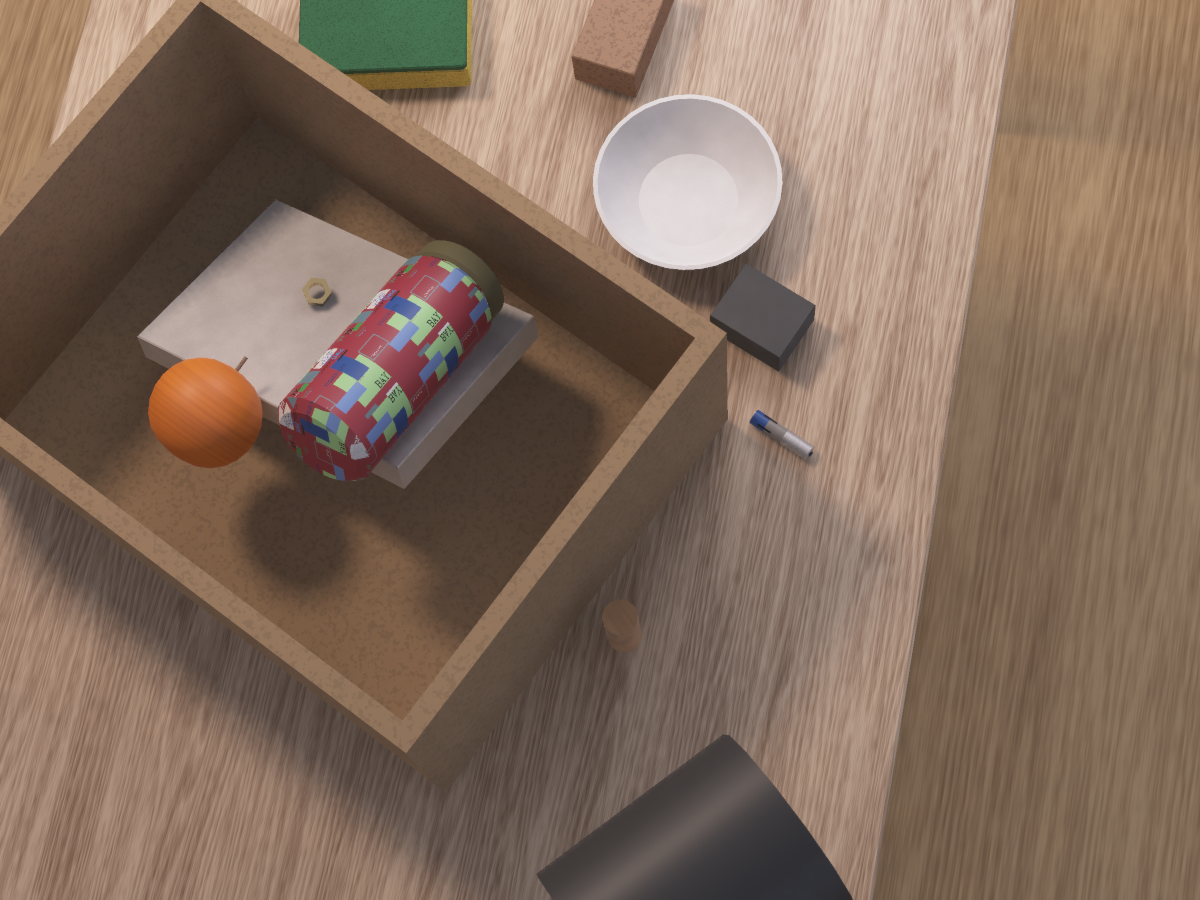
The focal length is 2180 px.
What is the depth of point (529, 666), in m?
1.347
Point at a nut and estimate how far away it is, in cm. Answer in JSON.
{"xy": [314, 283], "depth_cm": 138.3}
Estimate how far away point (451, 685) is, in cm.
120.7
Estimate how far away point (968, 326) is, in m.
2.129
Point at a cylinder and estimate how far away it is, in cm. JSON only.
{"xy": [622, 625], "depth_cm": 132.5}
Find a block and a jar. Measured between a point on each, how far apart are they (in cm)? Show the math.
Block: at (763, 317), depth ≈ 140.4 cm
Jar: at (391, 361), depth ≈ 126.6 cm
Gap in the image plane ≈ 22.9 cm
Depth gap = 140.4 - 126.6 = 13.8 cm
Distance = √(gap in the image plane² + depth gap²) = √(22.9² + 13.8²) = 26.7 cm
